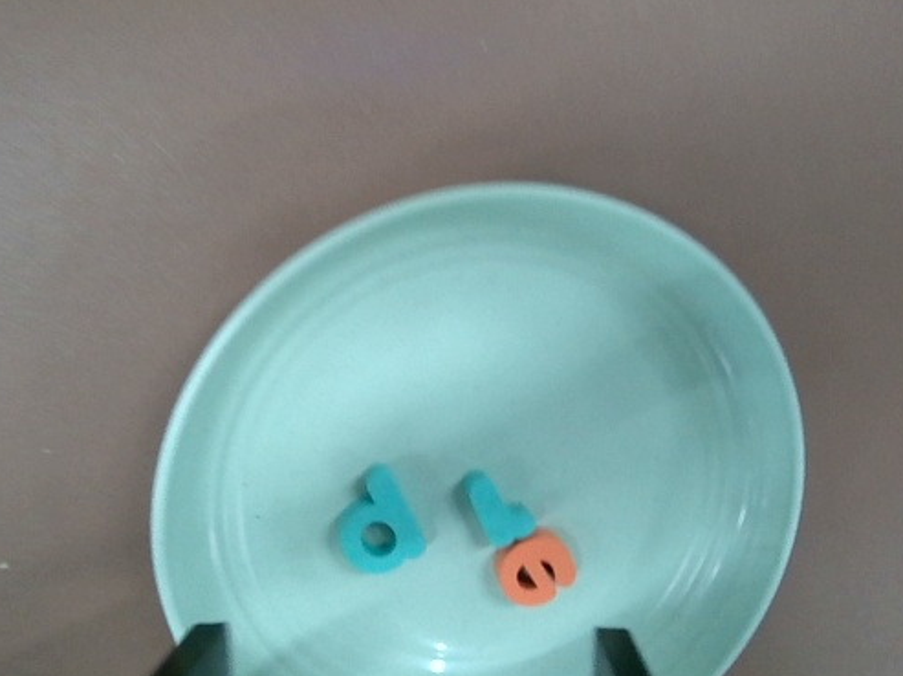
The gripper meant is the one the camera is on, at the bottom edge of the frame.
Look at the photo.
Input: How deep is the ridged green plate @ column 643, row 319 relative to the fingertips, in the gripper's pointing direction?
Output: Roughly 6.9 cm
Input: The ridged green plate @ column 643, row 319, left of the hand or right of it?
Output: Right
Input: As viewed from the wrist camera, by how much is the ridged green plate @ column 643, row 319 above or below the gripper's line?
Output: 7.5 cm up
